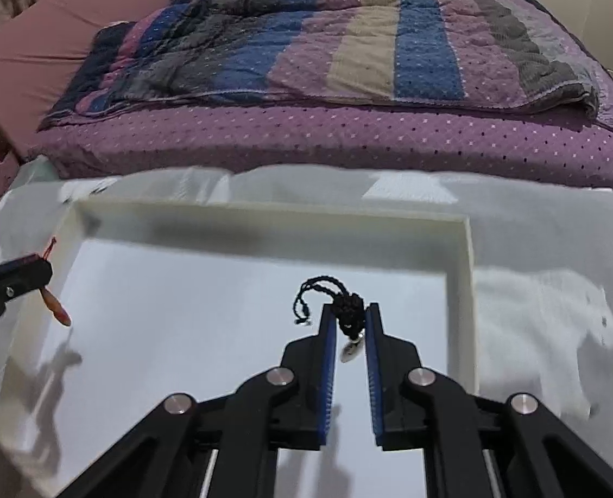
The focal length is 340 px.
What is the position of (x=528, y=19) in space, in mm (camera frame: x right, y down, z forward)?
(815, -866, 828)

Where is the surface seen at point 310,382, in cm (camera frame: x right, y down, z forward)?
(0.0, 3.3, 7.9)

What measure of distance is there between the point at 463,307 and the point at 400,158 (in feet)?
1.924

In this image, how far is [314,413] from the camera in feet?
0.226

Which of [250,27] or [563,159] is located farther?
[250,27]

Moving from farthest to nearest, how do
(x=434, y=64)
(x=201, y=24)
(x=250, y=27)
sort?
(x=201, y=24)
(x=250, y=27)
(x=434, y=64)

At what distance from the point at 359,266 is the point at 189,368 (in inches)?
5.20

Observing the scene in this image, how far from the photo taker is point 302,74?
0.762 metres

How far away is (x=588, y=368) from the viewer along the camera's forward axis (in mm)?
146

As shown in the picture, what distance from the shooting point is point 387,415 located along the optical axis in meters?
0.067

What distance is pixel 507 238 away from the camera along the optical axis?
0.207 meters

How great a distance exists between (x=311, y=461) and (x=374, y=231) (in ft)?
0.476

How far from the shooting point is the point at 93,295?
0.793 feet

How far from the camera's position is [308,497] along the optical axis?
0.149 meters

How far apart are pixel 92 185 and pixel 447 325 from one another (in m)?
0.371

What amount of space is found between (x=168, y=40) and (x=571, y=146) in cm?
146.6

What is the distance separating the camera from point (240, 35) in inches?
39.26

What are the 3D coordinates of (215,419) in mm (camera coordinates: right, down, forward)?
(-22, 39, 68)

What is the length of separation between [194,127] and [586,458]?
36.88 inches

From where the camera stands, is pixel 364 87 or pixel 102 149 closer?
pixel 364 87

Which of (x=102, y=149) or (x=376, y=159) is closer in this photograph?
(x=376, y=159)

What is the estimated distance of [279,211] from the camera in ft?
0.707

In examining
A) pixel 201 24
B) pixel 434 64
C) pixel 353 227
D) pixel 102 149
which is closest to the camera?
pixel 353 227
